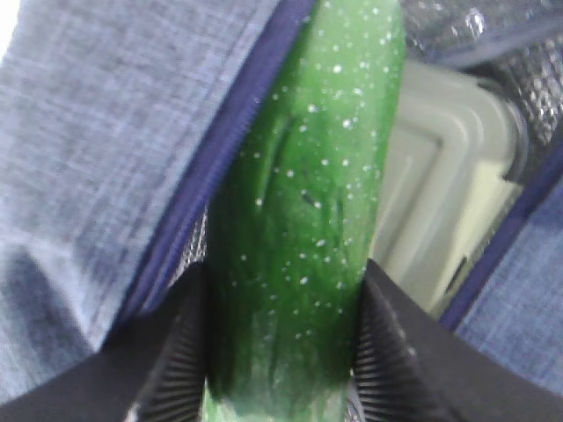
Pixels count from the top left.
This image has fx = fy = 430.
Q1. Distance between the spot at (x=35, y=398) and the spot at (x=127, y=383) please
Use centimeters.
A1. 1.2

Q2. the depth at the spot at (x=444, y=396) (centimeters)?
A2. 6.0

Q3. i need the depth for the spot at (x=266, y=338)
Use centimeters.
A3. 9.4

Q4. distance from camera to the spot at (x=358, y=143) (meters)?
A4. 0.090

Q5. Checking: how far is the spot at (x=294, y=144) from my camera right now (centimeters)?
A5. 8.7

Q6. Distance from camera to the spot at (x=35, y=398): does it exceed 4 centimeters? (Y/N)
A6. Y

